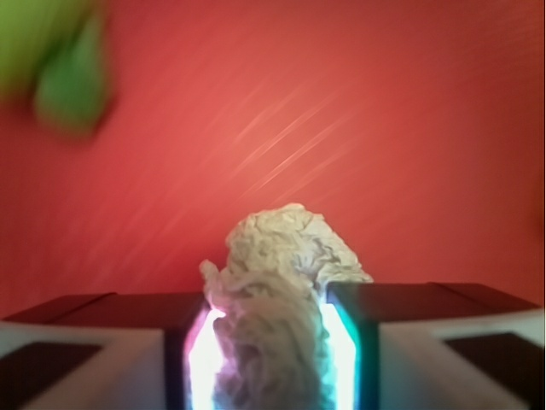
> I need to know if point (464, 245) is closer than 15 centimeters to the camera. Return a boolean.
true
